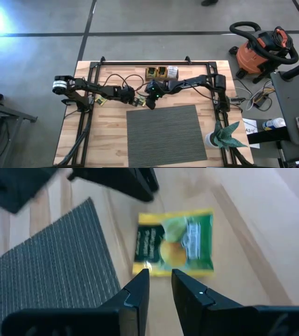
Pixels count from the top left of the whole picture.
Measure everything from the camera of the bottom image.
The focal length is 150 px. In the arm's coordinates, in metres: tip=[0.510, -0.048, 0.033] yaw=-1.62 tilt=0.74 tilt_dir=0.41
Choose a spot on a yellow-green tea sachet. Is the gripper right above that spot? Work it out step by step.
Yellow-green tea sachet: at (175, 242)
Where the gripper would land: (174, 282)
Error right in the picture ≈ 0.003 m
Error up in the picture ≈ 0.038 m
Picture right, in the arm's axes = (cos(yaw), sin(yaw)) = (cos(-1.62), sin(-1.62)) = (-0.049, -0.999)
Picture up, in the arm's axes = (-sin(yaw), cos(yaw)) = (0.999, -0.049)
Move = error right * picture right + error up * picture up = 0.003 * (-0.049, -0.999) + 0.038 * (0.999, -0.049) = (0.038, -0.005) m
Goal = tip + move = (0.510, -0.048) + (0.038, -0.005) = (0.548, -0.053) m
Distance to move = sqrt(0.038^2 + (-0.005)^2) = 0.038 m
Lined up (within 0.02 m)? 0.038 >= 0.02, so no
